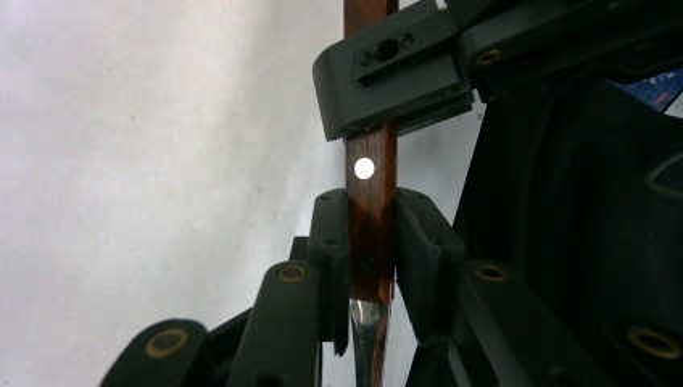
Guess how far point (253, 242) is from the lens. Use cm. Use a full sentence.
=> In this image, the depth of point (253, 242) is roughly 14.5 cm.
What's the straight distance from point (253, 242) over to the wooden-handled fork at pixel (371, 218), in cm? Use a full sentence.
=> The wooden-handled fork at pixel (371, 218) lies at a distance from point (253, 242) of about 7.2 cm.
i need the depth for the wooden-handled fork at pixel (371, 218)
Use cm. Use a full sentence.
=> The camera is separated from the wooden-handled fork at pixel (371, 218) by 9.0 cm.
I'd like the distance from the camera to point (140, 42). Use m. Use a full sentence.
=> Point (140, 42) sits 0.137 m from the camera.
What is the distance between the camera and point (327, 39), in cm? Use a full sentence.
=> From where the picture was taken, point (327, 39) is about 15.1 cm away.
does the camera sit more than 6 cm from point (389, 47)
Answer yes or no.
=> Yes
